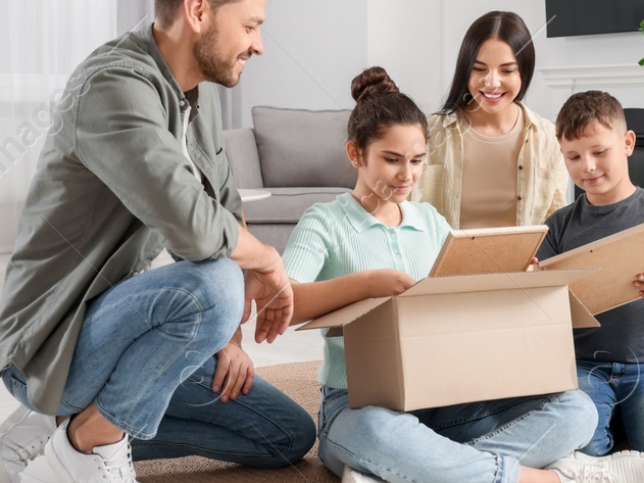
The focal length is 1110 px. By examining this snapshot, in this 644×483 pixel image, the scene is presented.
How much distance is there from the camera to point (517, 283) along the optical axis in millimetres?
1639

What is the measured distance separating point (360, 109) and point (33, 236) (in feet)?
1.81

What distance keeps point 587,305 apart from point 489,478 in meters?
0.33

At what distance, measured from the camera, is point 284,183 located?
4685 mm

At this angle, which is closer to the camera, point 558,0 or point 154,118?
point 154,118

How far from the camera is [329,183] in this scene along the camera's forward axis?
15.4ft

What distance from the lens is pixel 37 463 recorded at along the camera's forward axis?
2.07m

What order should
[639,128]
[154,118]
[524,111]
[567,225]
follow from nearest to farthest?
[154,118], [567,225], [524,111], [639,128]

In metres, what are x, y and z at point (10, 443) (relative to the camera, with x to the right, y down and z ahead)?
(-0.50, 0.32, 1.86)

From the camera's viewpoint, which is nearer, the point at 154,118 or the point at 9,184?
the point at 154,118

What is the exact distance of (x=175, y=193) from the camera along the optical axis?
5.03ft

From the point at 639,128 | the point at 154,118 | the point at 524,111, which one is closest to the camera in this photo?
the point at 154,118

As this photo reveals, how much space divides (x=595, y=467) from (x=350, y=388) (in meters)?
0.40

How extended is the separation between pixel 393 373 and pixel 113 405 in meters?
0.42

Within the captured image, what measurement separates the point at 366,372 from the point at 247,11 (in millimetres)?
578

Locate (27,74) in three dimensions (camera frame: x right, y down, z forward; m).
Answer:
(-1.35, -0.78, 5.19)

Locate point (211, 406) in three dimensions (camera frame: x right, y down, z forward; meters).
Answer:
(-0.18, 0.27, 1.89)

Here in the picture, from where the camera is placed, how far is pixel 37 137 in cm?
521

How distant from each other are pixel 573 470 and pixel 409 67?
4.15 meters

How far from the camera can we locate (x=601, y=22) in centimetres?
491

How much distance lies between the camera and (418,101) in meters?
5.81

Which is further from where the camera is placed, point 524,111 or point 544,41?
point 544,41

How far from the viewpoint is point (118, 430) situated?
1724 mm
